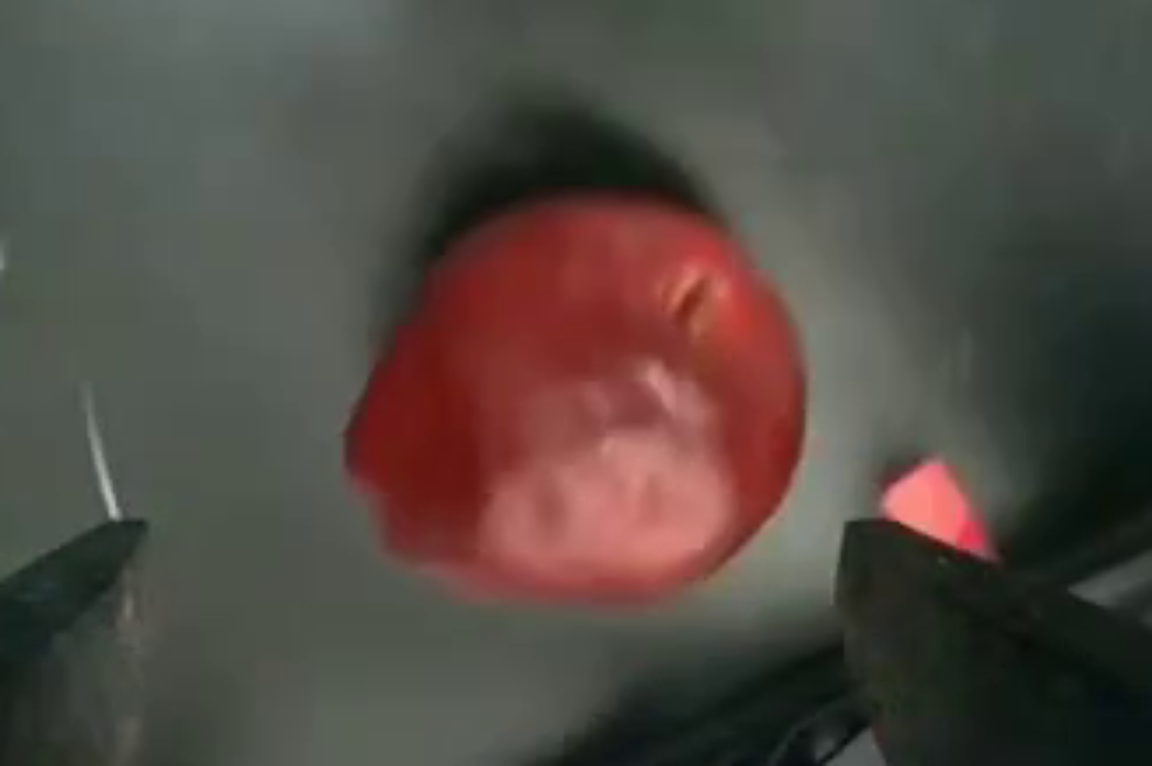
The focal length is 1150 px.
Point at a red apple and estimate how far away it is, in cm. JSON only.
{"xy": [583, 403], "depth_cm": 19.2}
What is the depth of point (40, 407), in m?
0.277
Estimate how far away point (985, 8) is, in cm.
22.3
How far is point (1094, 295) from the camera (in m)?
0.244
